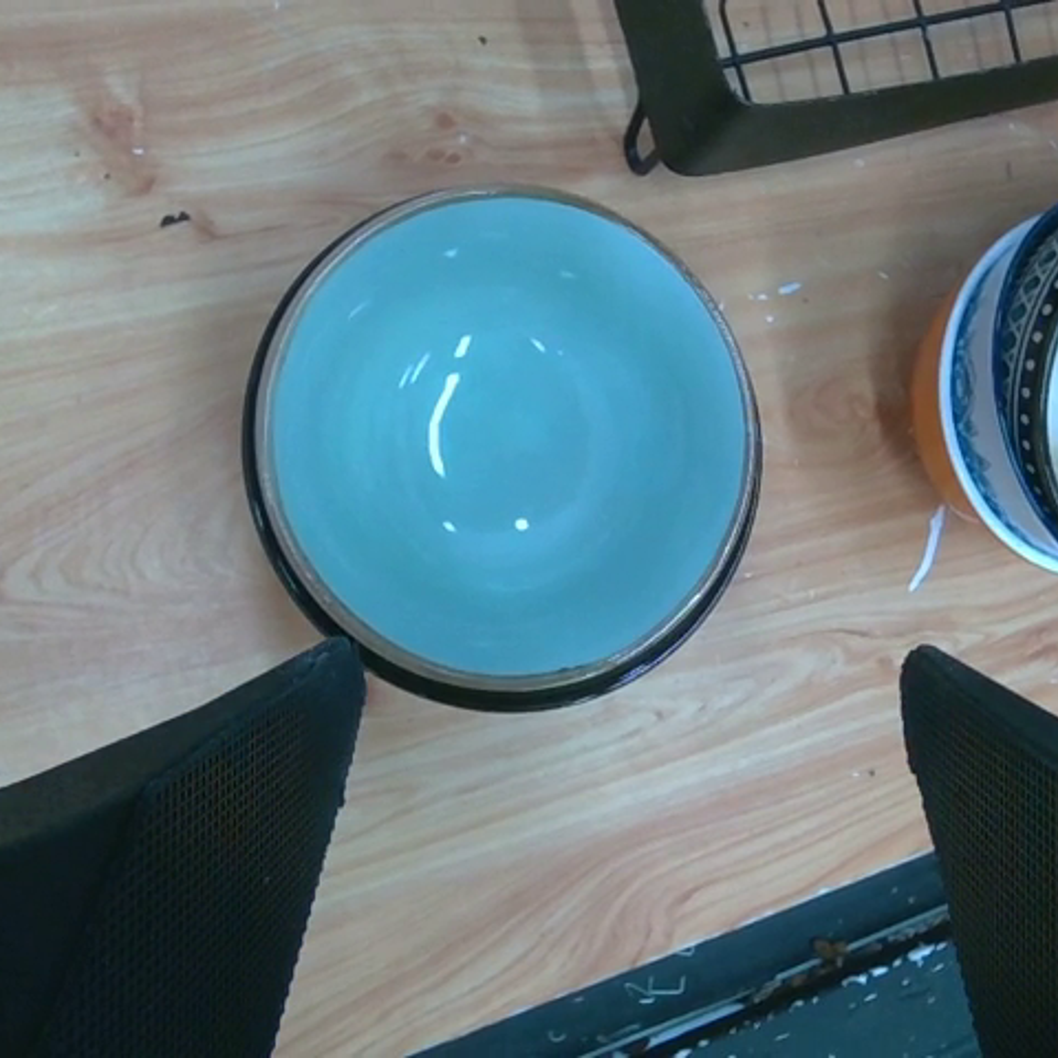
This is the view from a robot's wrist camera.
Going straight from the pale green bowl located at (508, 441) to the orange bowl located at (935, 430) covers 13cm.
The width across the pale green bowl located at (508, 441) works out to 12cm.
